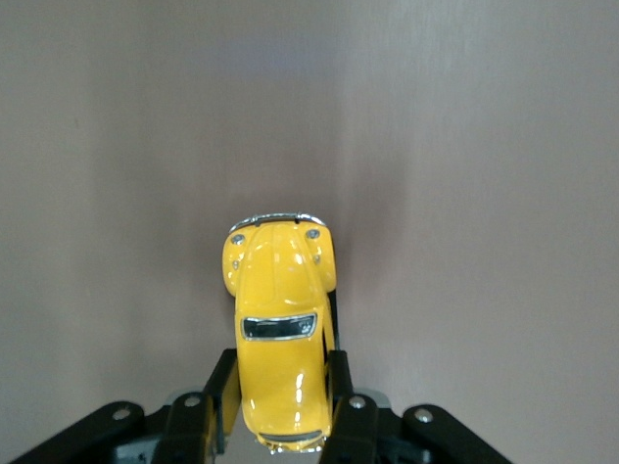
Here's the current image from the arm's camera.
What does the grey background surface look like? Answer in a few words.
Plain, with soft darker smudges
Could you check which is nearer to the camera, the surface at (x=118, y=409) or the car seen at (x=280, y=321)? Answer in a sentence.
Of the surface at (x=118, y=409) and the car seen at (x=280, y=321), the lower depth value goes to the surface at (x=118, y=409).
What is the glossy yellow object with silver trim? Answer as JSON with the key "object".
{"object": "toy car"}
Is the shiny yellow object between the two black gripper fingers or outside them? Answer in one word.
Between
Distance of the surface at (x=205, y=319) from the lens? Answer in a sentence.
From the viewpoint of this photo, the surface at (x=205, y=319) is 0.18m away.
